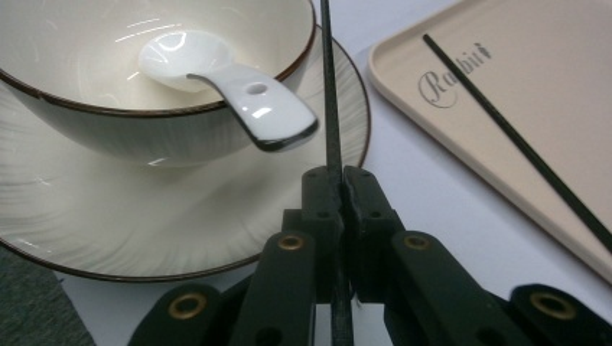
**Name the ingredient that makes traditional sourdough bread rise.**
A sourdough starter containing wild yeast.

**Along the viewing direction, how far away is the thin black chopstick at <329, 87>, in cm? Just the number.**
14

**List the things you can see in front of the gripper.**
I can see a bowl on a plate, a spoon, two thin dark sticks that look like chopsticks, and a pale tray.

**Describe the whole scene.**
A dark gripper holds a thin dark stick upright in the view, above a white surface. On the left, a cream bowl with a brown rim sits on a matching plate with a white spoon inside it. On the right, another dark stick lies across a pale pinkish tray with some lettering on it.

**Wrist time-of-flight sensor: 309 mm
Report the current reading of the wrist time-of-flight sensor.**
The wrist time-of-flight sensor reads 309 mm.

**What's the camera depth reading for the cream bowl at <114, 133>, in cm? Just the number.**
9

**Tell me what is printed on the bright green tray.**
The tray is pale pinkish-beige, not green; its lettering seems to start with "Ra".

